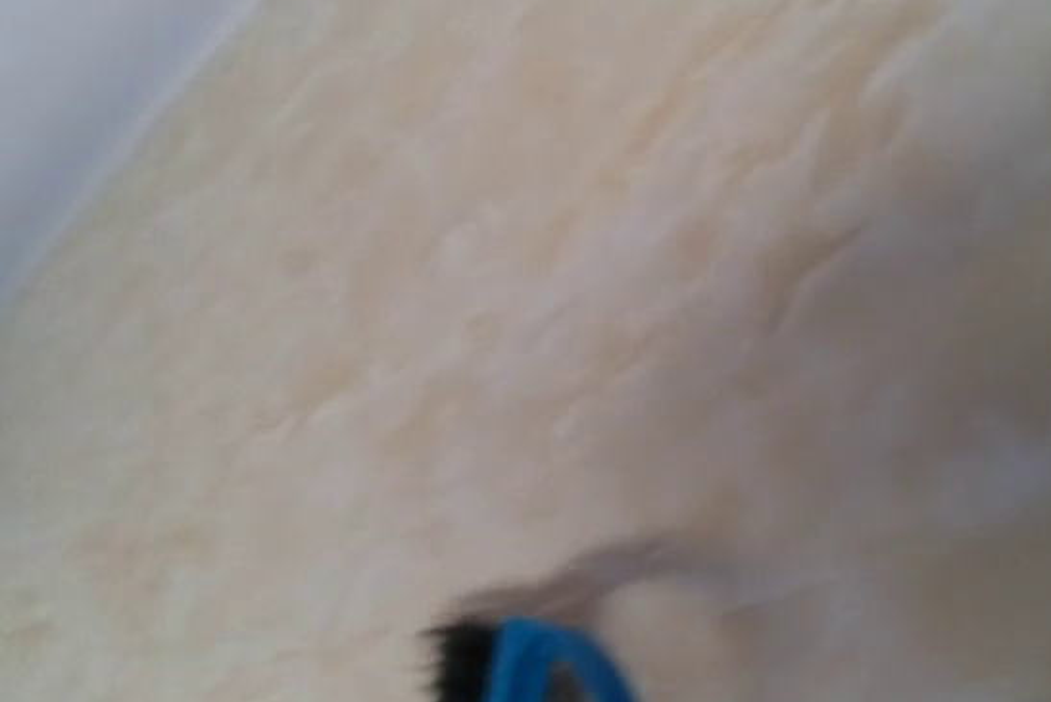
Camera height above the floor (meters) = 0.147
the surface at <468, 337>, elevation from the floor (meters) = 0.000
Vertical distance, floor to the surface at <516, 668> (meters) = 0.016
